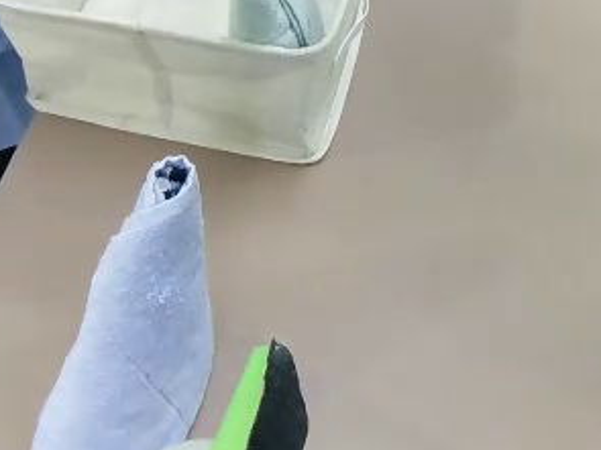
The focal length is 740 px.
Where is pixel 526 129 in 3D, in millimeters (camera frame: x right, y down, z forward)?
(202, -84, 635)

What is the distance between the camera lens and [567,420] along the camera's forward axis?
510mm

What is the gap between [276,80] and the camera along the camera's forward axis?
521 millimetres

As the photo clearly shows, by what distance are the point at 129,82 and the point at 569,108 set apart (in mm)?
395

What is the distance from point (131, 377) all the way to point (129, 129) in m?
0.251

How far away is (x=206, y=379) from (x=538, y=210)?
30.3 centimetres

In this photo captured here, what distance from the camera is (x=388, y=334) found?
544mm

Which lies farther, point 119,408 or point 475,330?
point 475,330

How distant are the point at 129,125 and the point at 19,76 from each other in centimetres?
24.1

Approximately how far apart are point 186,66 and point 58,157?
0.158 meters

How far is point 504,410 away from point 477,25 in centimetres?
38.0

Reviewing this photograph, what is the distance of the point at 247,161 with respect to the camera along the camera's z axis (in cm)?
61.4

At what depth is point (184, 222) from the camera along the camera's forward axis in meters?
0.400

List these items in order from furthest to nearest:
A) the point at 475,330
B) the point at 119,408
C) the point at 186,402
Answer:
1. the point at 475,330
2. the point at 186,402
3. the point at 119,408

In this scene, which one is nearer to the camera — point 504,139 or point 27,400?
point 27,400

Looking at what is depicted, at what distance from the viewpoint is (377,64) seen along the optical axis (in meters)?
0.668

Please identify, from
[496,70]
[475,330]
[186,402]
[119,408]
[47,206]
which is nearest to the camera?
[119,408]

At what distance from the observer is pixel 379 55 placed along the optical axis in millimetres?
673

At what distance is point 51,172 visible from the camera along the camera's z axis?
60.2 cm

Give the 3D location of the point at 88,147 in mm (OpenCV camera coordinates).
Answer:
(-183, -62, 615)

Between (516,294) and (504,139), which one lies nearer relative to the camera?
(516,294)

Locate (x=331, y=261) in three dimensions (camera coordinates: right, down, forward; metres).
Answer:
(0.023, 0.029, 0.571)

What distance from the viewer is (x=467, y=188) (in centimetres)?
60.5
